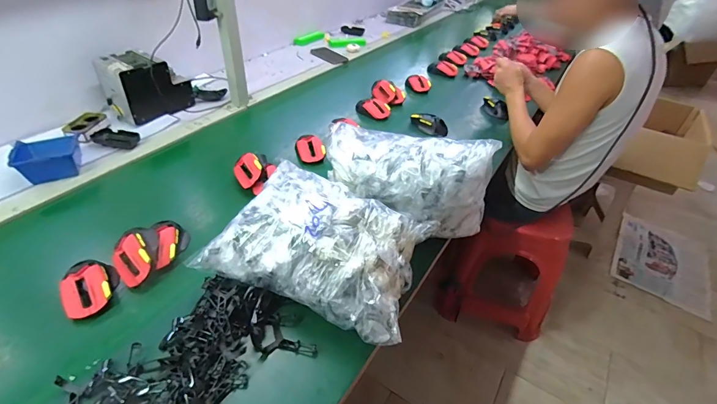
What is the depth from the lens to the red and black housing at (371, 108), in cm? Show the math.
Edges: (357, 102), (390, 114)
Real span across the view ≈ 10.7 cm
Span in pixels = sqrt((390 - 357)^2 + (114 - 102)^2) = 35 px
Focal length ≈ 370 px
Depth = focal length * real span / span in pixels = 370 * 10.7 / 35 = 113.1 cm
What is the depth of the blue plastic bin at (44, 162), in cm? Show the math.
Edges: (7, 164), (81, 156)
Real span across the view ≈ 16.4 cm
Span in pixels = sqrt((81 - 7)^2 + (164 - 156)^2) = 74 px
Depth = focal length * real span / span in pixels = 370 * 16.4 / 74 = 82.0 cm
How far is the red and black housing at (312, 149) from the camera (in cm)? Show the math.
Edges: (295, 149), (325, 149)
Real span across the view ≈ 7.8 cm
Span in pixels = 325 - 295 = 30 px
Depth = focal length * real span / span in pixels = 370 * 7.8 / 30 = 96.2 cm
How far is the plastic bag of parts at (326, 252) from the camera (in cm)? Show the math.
Edges: (195, 255), (401, 339)
Real span across the view ≈ 35.7 cm
Span in pixels = sqrt((401 - 195)^2 + (339 - 255)^2) = 222 px
Depth = focal length * real span / span in pixels = 370 * 35.7 / 222 = 59.5 cm
